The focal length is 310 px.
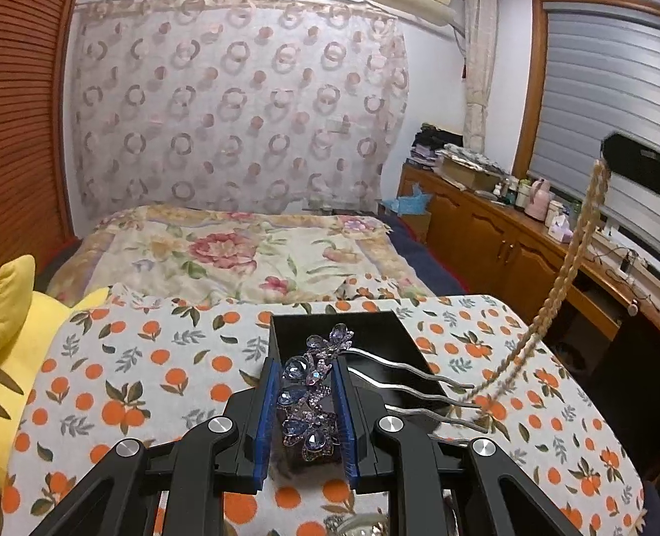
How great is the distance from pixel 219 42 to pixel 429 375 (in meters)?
2.09

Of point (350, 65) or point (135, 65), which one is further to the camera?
point (350, 65)

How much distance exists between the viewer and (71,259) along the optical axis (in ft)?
2.50

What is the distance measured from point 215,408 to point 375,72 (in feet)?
7.33

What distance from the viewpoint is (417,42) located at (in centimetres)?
179.2

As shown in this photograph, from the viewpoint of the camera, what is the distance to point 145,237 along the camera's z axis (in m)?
1.00

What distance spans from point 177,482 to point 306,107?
213.0 cm

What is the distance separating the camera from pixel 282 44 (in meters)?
1.59

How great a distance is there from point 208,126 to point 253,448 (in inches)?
80.51

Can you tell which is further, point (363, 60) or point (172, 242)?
point (363, 60)

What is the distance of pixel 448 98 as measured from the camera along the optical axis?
206.6cm

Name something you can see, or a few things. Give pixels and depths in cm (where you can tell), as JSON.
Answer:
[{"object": "purple jewelled flower hair comb", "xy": [308, 399], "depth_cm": 11.3}, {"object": "orange-print cloth", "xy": [156, 379], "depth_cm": 24.5}, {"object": "necklace", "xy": [565, 279]}, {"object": "open black box", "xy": [383, 334], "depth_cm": 31.4}, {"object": "bed", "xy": [235, 249], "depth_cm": 109.4}]

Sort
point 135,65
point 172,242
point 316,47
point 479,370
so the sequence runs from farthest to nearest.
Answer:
point 316,47 > point 135,65 > point 172,242 > point 479,370

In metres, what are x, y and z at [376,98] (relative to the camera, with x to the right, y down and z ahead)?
(0.342, -1.199, 1.918)

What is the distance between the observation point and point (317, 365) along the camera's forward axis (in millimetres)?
127

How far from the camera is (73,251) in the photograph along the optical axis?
32.22 inches

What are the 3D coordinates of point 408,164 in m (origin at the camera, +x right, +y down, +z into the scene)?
(0.613, -0.799, 2.236)

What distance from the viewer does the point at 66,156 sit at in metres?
1.34
